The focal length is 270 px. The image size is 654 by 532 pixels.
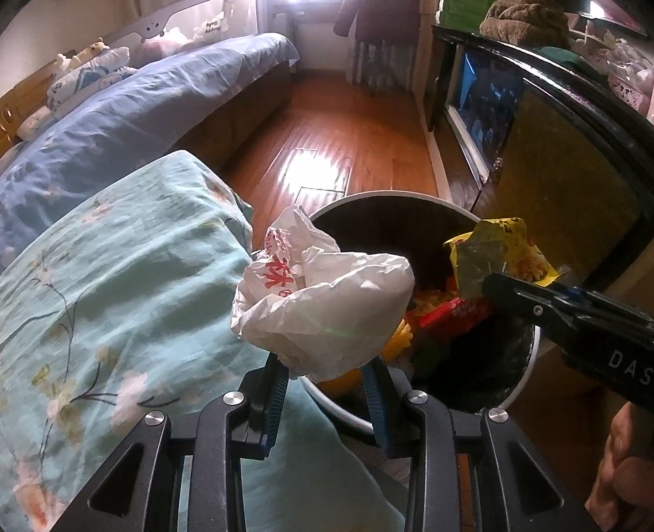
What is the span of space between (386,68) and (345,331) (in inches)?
92.95

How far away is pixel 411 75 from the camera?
1.703m

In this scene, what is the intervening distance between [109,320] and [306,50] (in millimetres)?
2557

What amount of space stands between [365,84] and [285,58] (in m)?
0.898

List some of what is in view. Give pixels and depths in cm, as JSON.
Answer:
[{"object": "crumpled white bag", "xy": [325, 302], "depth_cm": 7.6}, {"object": "floral quilt", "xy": [100, 284], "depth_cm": 15.2}]

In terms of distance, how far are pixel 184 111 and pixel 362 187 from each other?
681 millimetres

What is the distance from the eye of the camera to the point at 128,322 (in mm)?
137

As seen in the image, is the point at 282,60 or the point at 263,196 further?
the point at 282,60

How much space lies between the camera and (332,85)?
1.806 m

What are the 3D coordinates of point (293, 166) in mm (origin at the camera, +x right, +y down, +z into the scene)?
(-140, -417, 1078)

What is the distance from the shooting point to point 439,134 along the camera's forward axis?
91.3 cm

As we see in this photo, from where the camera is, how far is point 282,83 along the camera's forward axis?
130.3 centimetres

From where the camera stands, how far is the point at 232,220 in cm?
21.8

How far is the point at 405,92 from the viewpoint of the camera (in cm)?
178.1

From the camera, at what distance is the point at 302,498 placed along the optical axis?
3.49 inches

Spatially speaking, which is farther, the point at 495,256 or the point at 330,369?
the point at 495,256

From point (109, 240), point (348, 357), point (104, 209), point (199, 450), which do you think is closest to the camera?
point (199, 450)

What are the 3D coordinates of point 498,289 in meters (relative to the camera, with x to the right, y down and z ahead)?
(0.088, 0.011, 0.119)
